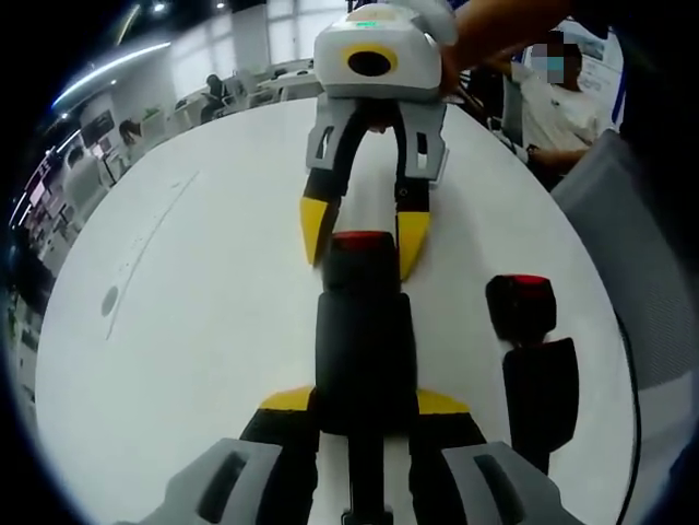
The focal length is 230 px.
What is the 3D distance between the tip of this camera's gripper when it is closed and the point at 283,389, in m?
0.05

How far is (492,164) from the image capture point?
291 millimetres

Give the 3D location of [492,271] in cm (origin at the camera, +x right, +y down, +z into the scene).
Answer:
(11.2, -1.0, 17.3)

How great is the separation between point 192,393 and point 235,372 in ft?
0.13

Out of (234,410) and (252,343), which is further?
(252,343)

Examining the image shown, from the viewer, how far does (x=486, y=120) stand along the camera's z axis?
1131 mm

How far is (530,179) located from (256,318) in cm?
42.7

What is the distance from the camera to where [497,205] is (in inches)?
8.93

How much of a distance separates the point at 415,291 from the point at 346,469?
125 millimetres

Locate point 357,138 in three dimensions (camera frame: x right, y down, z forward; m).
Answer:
(-0.001, -0.116, 0.159)

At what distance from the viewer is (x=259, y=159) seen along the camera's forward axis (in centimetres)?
28.0

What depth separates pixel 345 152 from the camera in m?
0.15

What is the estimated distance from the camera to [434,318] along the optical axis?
15.0 centimetres

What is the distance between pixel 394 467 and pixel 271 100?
3133 mm

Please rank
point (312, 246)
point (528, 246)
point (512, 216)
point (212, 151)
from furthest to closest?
1. point (212, 151)
2. point (512, 216)
3. point (528, 246)
4. point (312, 246)

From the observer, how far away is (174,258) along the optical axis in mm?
178

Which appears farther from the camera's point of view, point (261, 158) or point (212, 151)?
point (212, 151)

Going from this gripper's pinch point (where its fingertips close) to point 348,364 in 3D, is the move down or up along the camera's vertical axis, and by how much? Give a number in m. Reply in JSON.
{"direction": "up", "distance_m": 0.019}

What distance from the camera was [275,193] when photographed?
0.746 feet

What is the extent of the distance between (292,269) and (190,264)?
0.349ft

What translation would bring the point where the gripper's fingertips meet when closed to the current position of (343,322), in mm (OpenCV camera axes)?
(-12, -39, 1)

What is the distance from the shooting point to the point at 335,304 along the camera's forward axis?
0.401ft

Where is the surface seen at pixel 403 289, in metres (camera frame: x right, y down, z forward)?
(0.031, 0.004, 0.163)

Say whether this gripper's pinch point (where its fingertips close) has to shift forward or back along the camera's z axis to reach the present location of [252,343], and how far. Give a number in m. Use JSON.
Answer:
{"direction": "forward", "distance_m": 0.022}

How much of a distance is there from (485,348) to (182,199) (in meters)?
0.38

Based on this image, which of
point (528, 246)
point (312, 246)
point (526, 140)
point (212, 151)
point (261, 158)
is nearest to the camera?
point (312, 246)

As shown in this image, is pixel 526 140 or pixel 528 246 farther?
pixel 526 140
